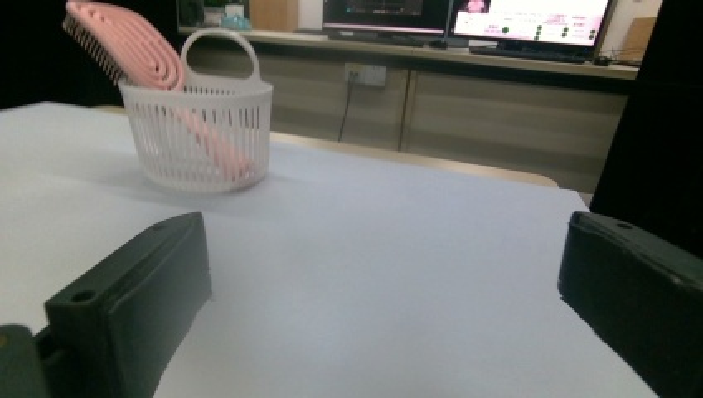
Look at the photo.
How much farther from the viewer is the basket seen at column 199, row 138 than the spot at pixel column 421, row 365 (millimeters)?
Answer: 126
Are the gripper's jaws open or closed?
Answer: The gripper's jaws are open, with a wide gap between them.
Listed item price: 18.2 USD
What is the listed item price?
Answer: The listed item price is 18.2 USD.
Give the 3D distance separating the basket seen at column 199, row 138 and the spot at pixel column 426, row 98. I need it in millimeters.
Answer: 1290
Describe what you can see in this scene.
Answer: A white tabletop holds a pale plastic basket with a pink hairbrush in it, over on the left. Two dark gripper jaws reach in from the left and right edges. Behind the table is a desk with two lit screens on it, and there is a wall outlet with a cable below.
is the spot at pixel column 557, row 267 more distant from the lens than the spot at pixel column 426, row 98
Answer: No.
